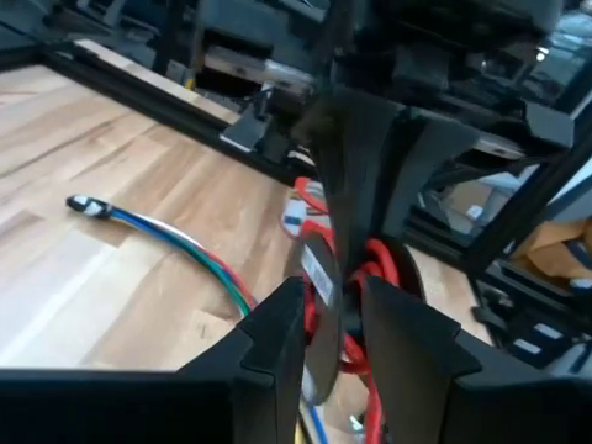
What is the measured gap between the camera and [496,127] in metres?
0.205

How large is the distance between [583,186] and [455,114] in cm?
153.5

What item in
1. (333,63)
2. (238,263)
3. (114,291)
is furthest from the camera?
(238,263)

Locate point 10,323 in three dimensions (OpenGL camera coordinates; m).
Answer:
(-0.196, -0.070, -0.267)

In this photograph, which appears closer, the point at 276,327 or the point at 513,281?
the point at 276,327

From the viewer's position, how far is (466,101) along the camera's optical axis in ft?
0.628

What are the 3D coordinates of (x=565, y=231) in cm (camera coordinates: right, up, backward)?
(90.7, -3.1, -135.5)

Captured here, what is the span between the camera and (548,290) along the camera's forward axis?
69.9 cm

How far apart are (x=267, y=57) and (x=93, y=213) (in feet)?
0.894

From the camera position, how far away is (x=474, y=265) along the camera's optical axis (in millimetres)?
647

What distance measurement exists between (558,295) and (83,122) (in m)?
0.799

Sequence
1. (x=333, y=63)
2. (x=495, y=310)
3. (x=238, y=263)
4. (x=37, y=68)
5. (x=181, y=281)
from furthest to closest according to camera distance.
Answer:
(x=495, y=310), (x=37, y=68), (x=238, y=263), (x=181, y=281), (x=333, y=63)

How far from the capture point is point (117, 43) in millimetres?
2626

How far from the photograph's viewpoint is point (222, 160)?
23.18 inches

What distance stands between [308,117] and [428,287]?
1.451ft

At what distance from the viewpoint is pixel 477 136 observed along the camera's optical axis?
0.592ft

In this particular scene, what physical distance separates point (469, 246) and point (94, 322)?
562mm

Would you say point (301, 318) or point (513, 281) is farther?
point (513, 281)

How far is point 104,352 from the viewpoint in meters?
0.281

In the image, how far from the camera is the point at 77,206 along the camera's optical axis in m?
0.363

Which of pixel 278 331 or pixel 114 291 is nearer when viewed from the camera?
pixel 278 331

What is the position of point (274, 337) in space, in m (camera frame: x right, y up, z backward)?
(-0.004, -0.020, -0.070)

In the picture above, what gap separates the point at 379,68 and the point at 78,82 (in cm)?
56.1
